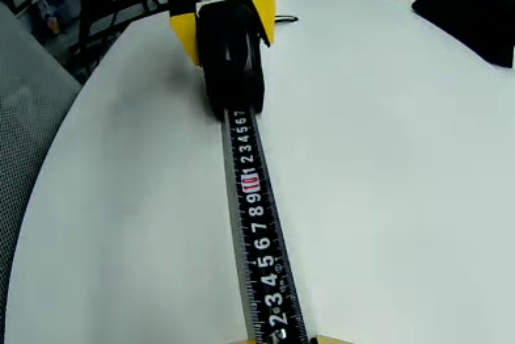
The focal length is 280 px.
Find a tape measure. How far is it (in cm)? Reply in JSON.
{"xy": [265, 280], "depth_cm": 13.6}
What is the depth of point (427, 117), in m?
0.21
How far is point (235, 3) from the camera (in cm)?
16.2
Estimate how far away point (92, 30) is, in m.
0.73
